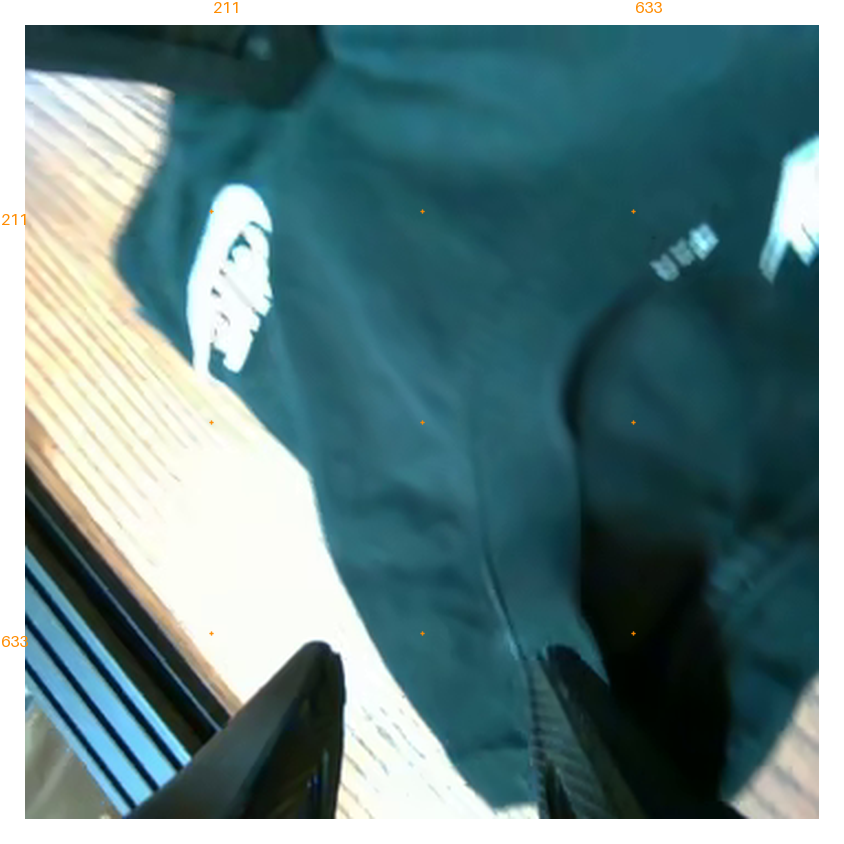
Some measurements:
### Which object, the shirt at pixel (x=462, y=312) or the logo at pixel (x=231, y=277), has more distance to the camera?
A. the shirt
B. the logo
B. the logo

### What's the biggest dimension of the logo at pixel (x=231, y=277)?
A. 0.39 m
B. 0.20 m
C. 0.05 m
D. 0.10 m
C. 0.05 m

